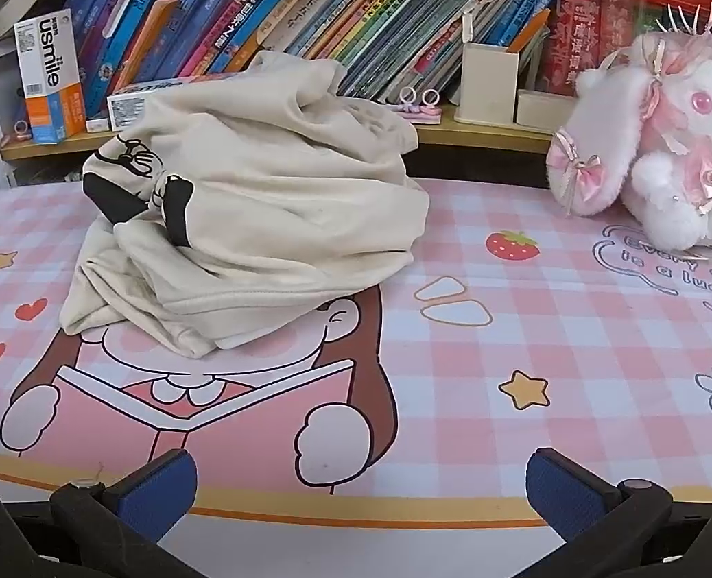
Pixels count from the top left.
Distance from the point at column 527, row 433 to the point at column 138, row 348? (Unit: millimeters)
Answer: about 206mm
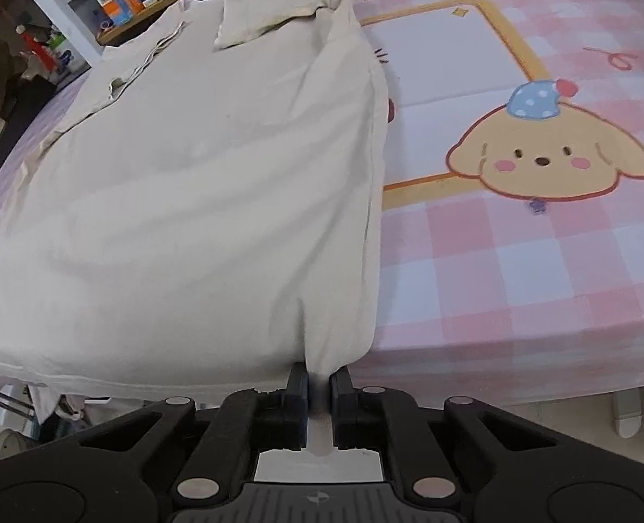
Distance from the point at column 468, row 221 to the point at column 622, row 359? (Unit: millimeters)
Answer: about 89mm
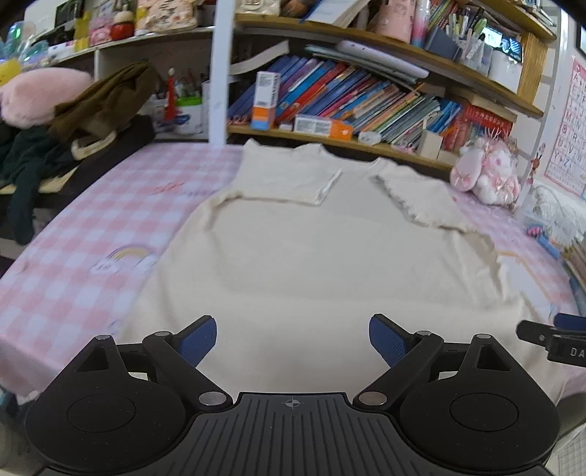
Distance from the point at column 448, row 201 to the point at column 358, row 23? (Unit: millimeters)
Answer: about 474mm
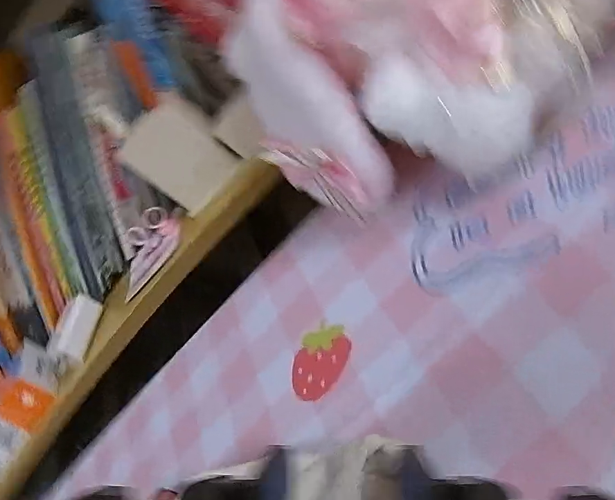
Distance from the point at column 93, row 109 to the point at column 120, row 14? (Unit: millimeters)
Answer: about 74mm
